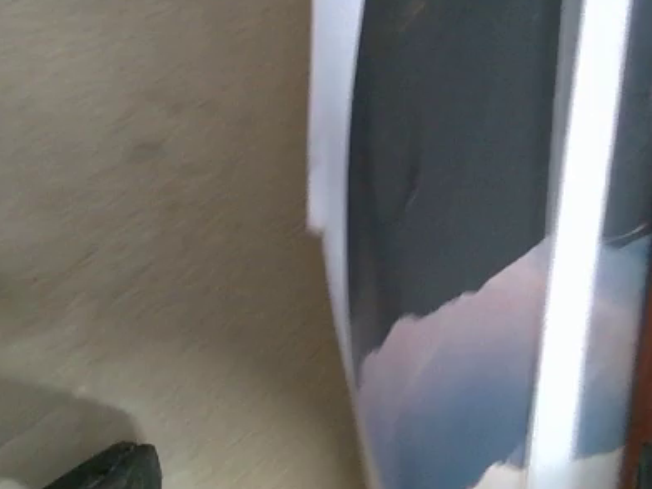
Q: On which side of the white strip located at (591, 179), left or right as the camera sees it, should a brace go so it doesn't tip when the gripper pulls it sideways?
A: left
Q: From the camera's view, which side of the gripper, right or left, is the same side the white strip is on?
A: right
